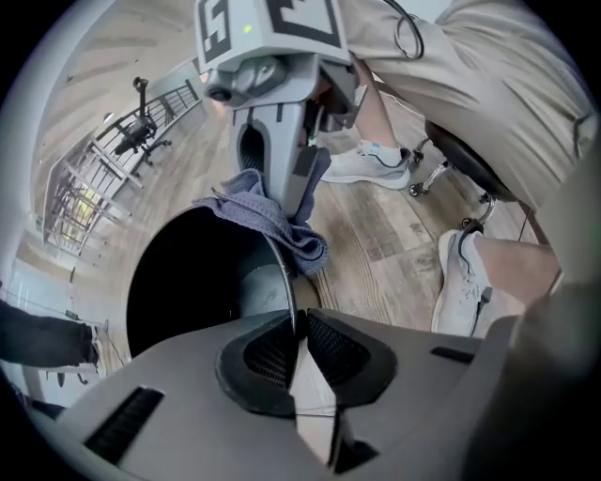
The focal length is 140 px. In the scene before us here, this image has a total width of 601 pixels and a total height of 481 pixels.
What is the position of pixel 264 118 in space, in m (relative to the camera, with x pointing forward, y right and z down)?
(0.082, -0.026, -0.088)

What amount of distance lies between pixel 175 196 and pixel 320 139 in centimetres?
81.3

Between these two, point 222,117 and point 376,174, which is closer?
point 376,174

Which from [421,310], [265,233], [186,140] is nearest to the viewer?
[265,233]

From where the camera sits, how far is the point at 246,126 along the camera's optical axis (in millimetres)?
97

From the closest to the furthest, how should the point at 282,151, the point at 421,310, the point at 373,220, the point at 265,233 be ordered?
the point at 282,151, the point at 265,233, the point at 421,310, the point at 373,220

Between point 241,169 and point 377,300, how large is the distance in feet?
1.134

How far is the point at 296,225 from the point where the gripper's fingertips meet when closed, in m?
0.077

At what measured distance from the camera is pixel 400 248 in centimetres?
31.8

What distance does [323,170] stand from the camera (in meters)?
0.145

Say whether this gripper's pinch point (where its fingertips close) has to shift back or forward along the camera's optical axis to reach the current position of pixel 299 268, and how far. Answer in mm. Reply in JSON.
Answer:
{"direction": "forward", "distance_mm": 23}

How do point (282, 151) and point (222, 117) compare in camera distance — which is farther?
point (222, 117)

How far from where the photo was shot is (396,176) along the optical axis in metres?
0.358

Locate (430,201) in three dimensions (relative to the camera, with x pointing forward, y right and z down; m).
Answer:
(0.353, 0.416, -0.125)

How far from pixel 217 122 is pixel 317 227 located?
1.560 meters

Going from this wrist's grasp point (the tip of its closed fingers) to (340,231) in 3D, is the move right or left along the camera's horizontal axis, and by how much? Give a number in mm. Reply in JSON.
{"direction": "right", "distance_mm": 96}

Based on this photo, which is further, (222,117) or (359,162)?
(222,117)

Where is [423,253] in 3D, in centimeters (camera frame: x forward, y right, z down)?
(29.9, 31.9, 3.4)

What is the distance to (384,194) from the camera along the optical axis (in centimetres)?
39.0

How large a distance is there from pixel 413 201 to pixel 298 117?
1.514 ft

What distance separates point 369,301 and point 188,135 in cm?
212.0

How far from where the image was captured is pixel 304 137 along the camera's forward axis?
84mm

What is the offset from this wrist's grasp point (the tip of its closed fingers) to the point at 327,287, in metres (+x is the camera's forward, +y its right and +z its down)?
(0.204, 0.053, 0.057)

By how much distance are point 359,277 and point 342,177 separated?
0.314m

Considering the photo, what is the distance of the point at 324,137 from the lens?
1.889 ft

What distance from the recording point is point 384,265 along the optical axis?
30.9cm

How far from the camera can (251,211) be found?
0.106 metres
